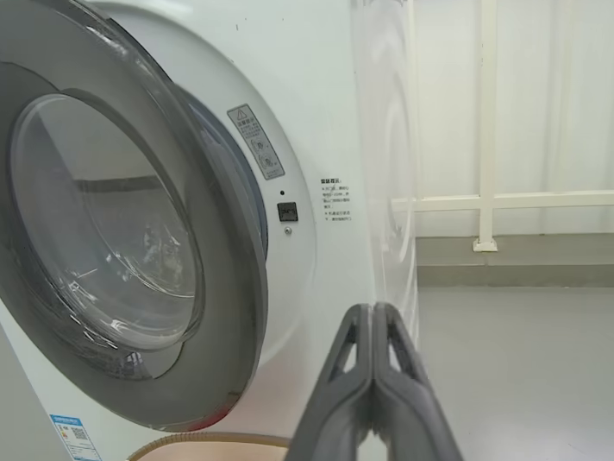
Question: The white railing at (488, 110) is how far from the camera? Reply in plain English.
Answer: Estimated at 105.2cm.

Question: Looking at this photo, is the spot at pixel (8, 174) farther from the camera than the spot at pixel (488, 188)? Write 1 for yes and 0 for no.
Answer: 0

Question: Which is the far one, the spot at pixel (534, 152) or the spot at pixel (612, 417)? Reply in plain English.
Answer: The spot at pixel (534, 152) is further away.

